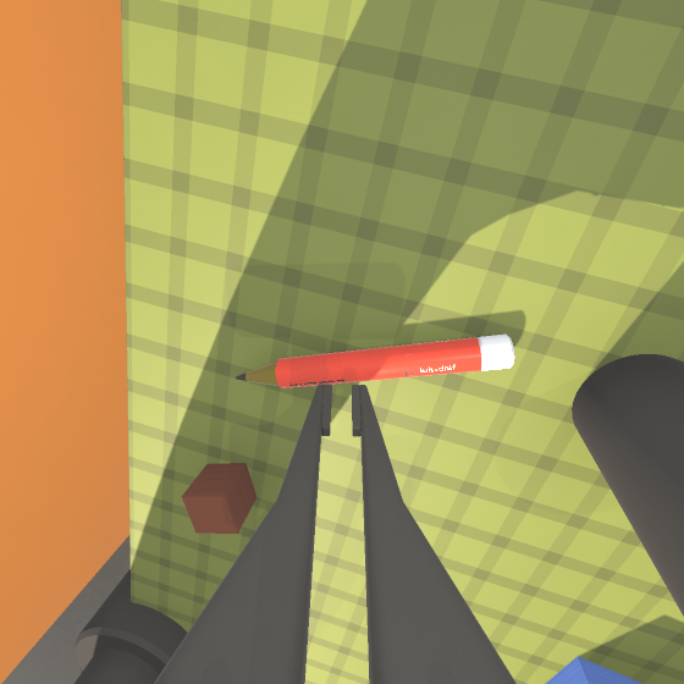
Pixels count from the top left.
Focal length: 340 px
**Compute the depth of the block near (220, 498) in camera coordinates.**
16.2cm

**how about the marker near (389, 363), is it farther than 20cm from the camera**
No

**Let me know the depth of the spot at (440, 61).**
11.0cm

**What's the distance from my viewpoint to the spot at (84, 400)?**
52.4cm

**Need depth of the spot at (109, 170) from the camera.**
45.6cm

**is the spot at (237, 261) nearer to camera compared to the spot at (378, 77)**
No

**Give me the depth of the spot at (553, 345).**
13.5cm

